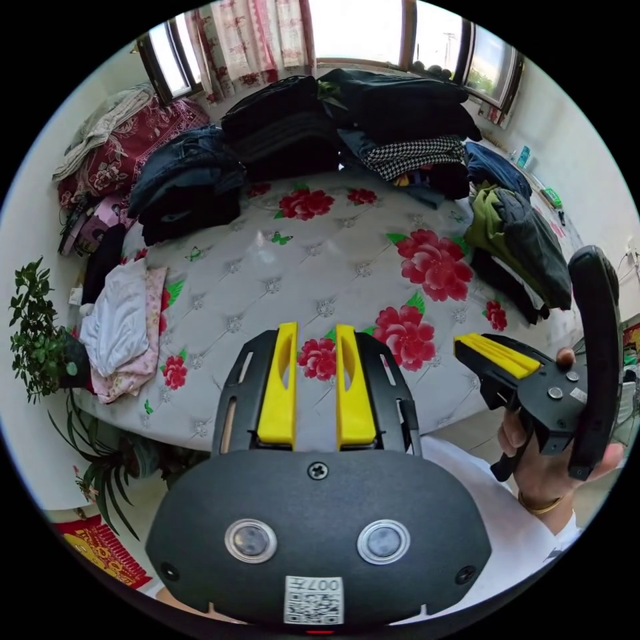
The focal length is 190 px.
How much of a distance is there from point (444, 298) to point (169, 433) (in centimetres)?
70.4

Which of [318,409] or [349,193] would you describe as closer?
[318,409]

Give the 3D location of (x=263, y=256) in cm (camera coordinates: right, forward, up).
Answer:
(-13.9, 41.5, 16.1)

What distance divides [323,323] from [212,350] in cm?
24.4

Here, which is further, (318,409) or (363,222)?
(363,222)

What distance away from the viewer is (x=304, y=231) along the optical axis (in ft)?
1.41

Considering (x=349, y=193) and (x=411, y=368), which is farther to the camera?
(x=349, y=193)

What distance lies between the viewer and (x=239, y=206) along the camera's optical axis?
1.489ft

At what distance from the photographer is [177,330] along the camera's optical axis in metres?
0.38

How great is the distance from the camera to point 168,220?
0.41 metres

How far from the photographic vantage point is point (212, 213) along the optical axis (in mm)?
442

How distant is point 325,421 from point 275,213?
0.52 m

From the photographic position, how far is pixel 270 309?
377mm

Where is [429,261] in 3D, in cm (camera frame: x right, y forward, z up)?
(25.8, 38.9, 15.1)

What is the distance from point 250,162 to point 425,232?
51.9 centimetres

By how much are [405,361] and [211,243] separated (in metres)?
0.56

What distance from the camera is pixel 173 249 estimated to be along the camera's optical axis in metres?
0.45

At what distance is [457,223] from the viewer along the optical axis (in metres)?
0.42

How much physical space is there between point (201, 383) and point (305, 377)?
0.741 feet

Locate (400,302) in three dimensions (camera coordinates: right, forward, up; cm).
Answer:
(16.2, 36.6, 4.6)

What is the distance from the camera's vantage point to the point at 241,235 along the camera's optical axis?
440mm
